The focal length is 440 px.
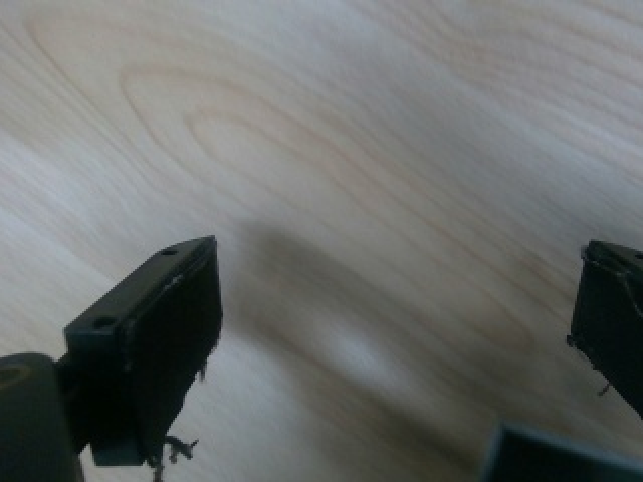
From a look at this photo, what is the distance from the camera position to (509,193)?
10.6cm

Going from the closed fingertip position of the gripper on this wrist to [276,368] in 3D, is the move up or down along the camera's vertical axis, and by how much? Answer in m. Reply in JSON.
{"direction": "down", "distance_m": 0.026}

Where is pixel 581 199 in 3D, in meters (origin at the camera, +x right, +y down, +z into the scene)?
(0.065, -0.010, 0.104)

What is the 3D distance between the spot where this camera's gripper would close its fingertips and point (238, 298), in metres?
0.04

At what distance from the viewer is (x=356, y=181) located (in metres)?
0.11

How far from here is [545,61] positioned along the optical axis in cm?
10.5

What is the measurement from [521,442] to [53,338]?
0.406 feet

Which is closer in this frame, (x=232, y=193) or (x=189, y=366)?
(x=189, y=366)

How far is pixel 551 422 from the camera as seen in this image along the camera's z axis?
0.10 meters

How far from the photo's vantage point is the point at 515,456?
0.347 ft

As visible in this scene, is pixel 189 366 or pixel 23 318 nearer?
pixel 189 366

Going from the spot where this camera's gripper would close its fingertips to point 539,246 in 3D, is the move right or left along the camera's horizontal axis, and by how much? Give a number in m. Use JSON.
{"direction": "right", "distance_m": 0.037}

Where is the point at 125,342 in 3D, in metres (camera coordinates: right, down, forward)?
(-0.028, 0.014, 0.064)

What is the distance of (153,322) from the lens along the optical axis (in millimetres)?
70

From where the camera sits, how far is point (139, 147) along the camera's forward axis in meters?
0.12

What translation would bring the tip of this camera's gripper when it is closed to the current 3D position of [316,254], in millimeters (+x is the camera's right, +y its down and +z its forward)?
(-18, -3, 0)

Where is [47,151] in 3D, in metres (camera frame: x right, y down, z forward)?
(-0.072, -0.024, 0.120)

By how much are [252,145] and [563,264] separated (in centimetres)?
8.4

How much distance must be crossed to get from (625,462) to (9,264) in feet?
0.54

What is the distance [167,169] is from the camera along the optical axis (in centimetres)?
11.6

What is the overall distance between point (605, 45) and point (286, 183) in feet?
0.29

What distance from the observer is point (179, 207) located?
11.6 cm

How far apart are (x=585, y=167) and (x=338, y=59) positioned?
0.07 m
